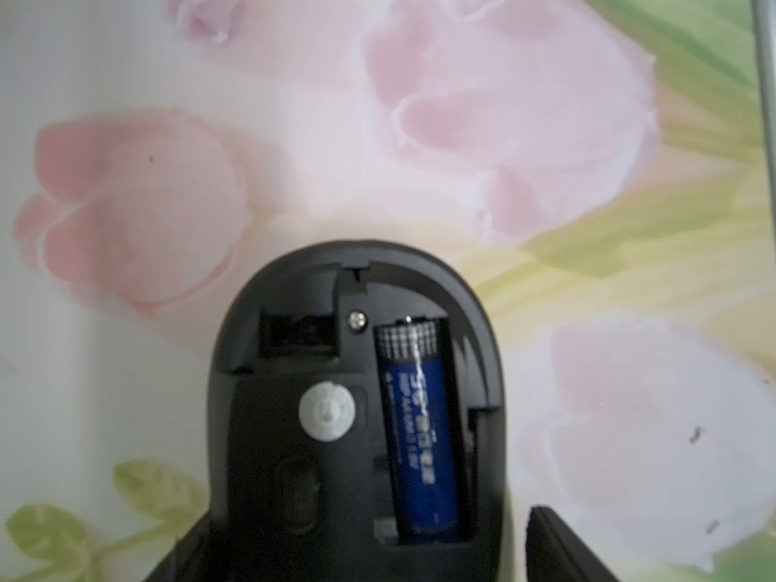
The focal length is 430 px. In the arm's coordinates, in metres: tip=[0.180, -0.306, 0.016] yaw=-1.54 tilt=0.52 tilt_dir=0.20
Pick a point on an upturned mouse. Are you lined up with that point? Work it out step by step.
Upturned mouse: pixel (291, 434)
Spot straight below the gripper: (378, 532)
Gap right in the picture ~ -0.014 m
Gap up in the picture ~ 0.025 m
Picture right, in the arm's axes = (cos(yaw), sin(yaw)) = (cos(-1.54), sin(-1.54)) = (0.031, -1.000)
Picture up, in the arm's axes = (-sin(yaw), cos(yaw)) = (1.000, 0.031)
Move = gap right * picture right + gap up * picture up = -0.014 * (0.031, -1.000) + 0.025 * (1.000, 0.031) = (0.025, 0.015) m
Target = tip + move = (0.180, -0.306) + (0.025, 0.015) = (0.205, -0.291) m
Distance to move = sqrt(0.025**2 + 0.015**2) = 0.029 m
Lined up (within 0.02 m)? 0.029 >= 0.02, so no
